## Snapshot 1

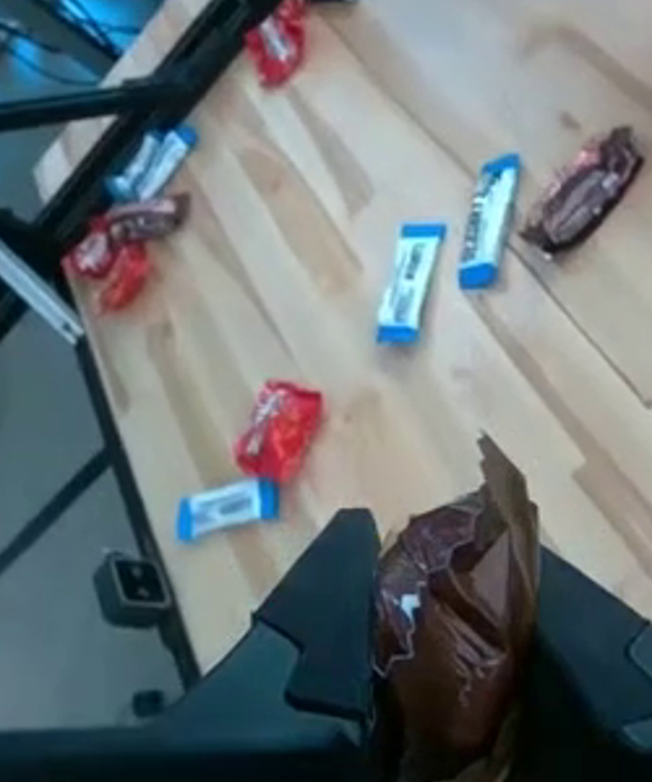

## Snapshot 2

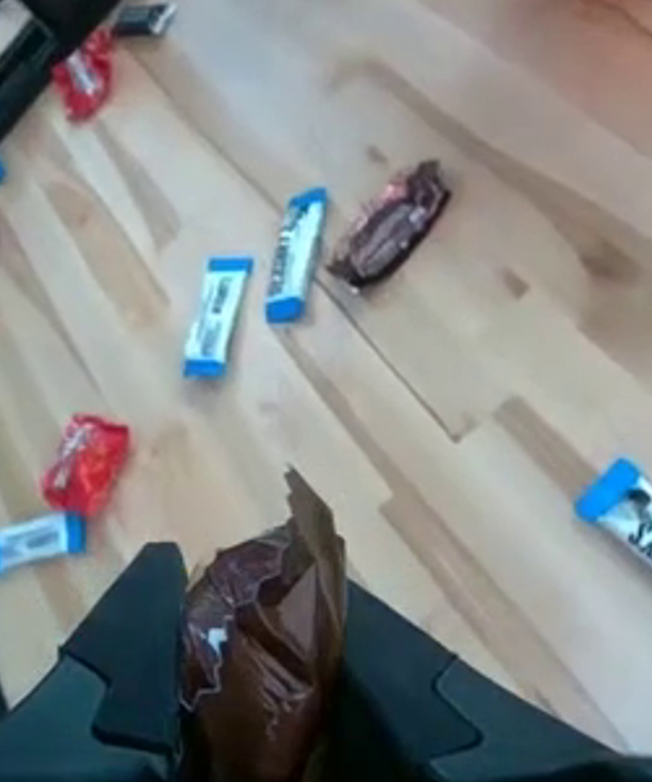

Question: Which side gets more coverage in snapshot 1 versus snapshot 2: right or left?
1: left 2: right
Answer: 1: left

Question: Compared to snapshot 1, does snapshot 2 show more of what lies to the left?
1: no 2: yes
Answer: 1: no

